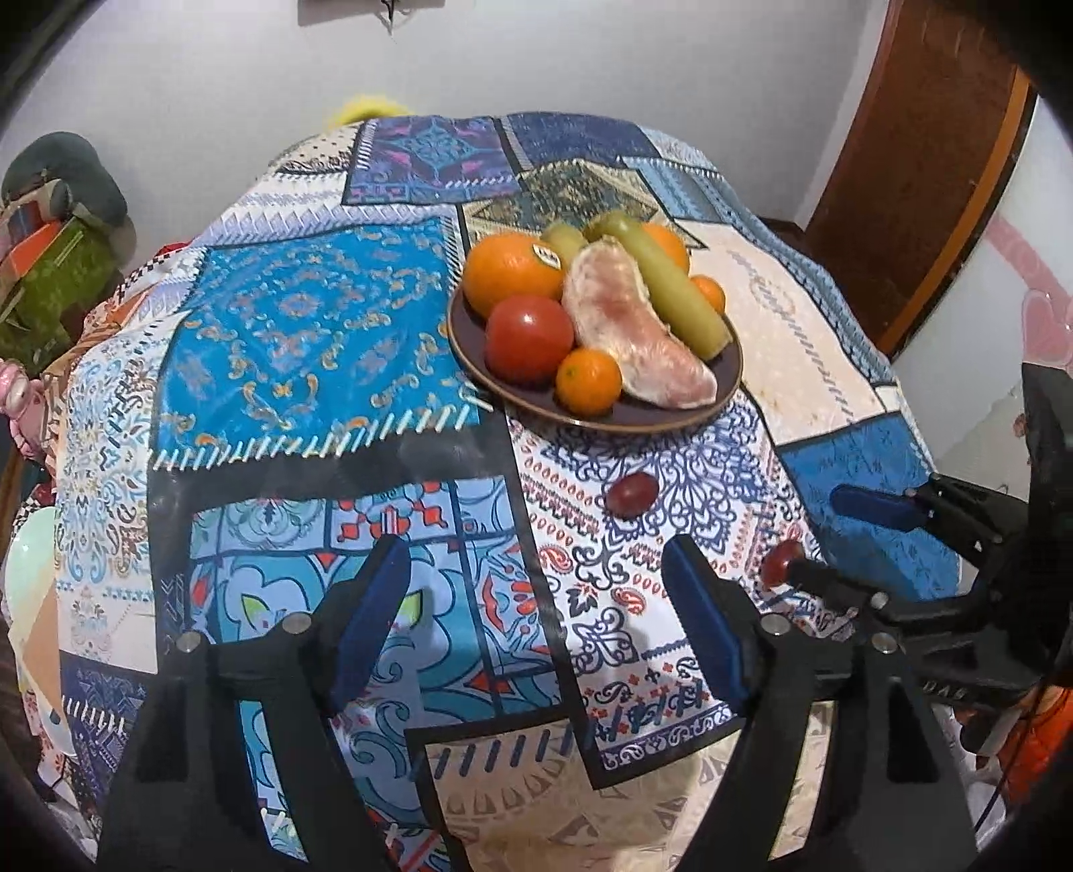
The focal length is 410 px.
Operator: What horizontal direction, left or right, takes the patchwork cloth at pixel (277, 407) to the red tomato at pixel (530, 331) in this picture?
Robot: Right
Operator: Is the dark plate at pixel (631, 416) found to the left or right of the patchwork cloth at pixel (277, 407) in this wrist-cam image?
Robot: Right
Operator: Is the red tomato at pixel (530, 331) narrower than 0.028 metres or not?
Robot: No
